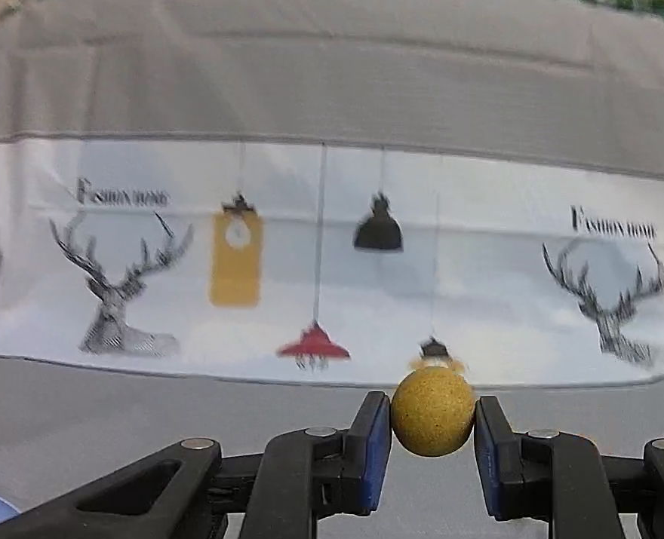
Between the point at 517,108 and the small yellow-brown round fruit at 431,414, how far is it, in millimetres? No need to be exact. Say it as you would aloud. Five hundred eighty-nine millimetres
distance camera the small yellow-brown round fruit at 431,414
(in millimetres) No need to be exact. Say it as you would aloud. One hundred twenty-nine millimetres
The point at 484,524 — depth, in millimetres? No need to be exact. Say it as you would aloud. Three hundred eighty-seven millimetres
